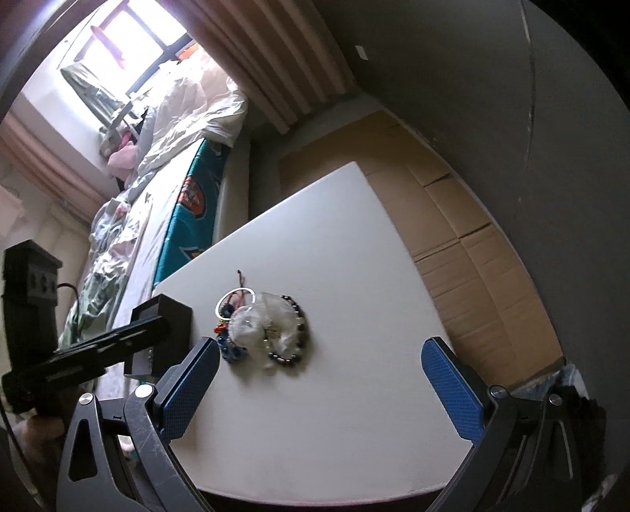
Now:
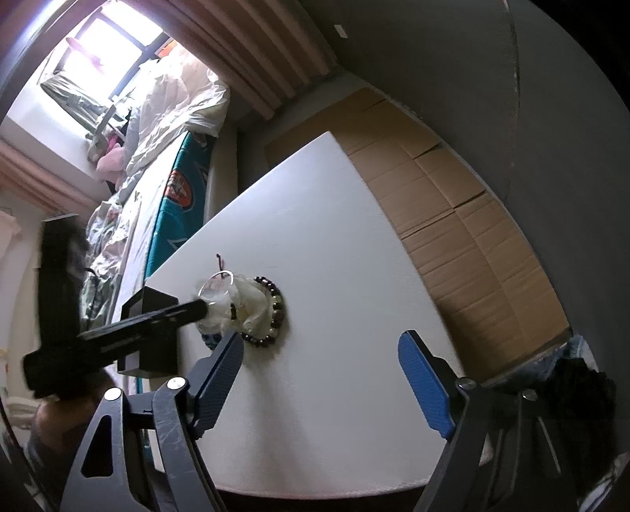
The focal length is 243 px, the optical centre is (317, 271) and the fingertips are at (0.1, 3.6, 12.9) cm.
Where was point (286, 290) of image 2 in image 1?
[310, 313]
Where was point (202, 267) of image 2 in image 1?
[220, 281]
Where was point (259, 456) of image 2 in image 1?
[277, 468]
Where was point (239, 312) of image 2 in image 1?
[267, 331]
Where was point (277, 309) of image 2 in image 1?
[301, 330]
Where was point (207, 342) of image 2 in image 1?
[226, 356]
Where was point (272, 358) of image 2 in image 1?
[297, 376]
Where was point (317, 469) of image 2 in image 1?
[334, 479]
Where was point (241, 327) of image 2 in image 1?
[272, 347]
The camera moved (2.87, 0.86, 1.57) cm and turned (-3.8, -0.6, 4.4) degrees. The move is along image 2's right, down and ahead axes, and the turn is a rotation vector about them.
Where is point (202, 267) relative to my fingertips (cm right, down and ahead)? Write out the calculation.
Same point in image 1: (220, 281)
Lens distortion: too large to triangulate
Depth by eye ≈ 30.6 cm
Right of the camera ≈ -15.8 cm
Down from the camera ≈ -0.5 cm
Offset = (right, down, depth) - fingertips = (-15.8, -0.5, 30.6) - (0.1, 3.6, 12.9) = (-15.9, -4.1, 17.7) cm
Between the fingers? no
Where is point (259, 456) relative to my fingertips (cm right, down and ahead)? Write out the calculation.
Same point in image 1: (277, 468)
Lens distortion: too large to triangulate
Depth by eye ≈ 16.7 cm
Right of the camera ≈ -5.2 cm
Down from the camera ≈ 16.7 cm
Offset = (right, down, depth) - fingertips = (-5.2, 16.7, 16.7) - (0.1, 3.6, 12.9) = (-5.3, 13.1, 3.8) cm
Between the fingers? no
